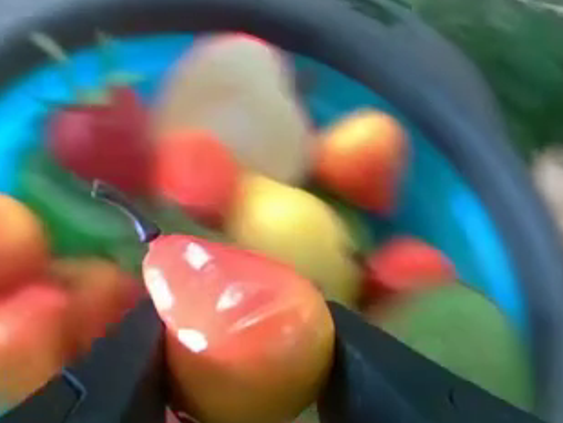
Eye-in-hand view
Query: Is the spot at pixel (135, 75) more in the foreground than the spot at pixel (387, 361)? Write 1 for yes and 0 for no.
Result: 0
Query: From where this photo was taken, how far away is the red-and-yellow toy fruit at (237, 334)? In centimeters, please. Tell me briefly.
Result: Roughly 8.4 centimetres from the viewpoint.
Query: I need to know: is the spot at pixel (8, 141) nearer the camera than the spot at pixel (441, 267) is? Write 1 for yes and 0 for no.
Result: 1
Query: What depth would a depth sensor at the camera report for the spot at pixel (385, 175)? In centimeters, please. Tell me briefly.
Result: Around 20.7 centimetres.
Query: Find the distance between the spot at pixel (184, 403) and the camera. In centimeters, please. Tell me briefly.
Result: Roughly 8.6 centimetres.
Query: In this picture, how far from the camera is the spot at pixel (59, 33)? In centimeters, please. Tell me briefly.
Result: Its depth is about 17.6 centimetres.
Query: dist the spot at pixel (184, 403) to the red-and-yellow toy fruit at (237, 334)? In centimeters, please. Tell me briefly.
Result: Best guess: 1.4 centimetres.
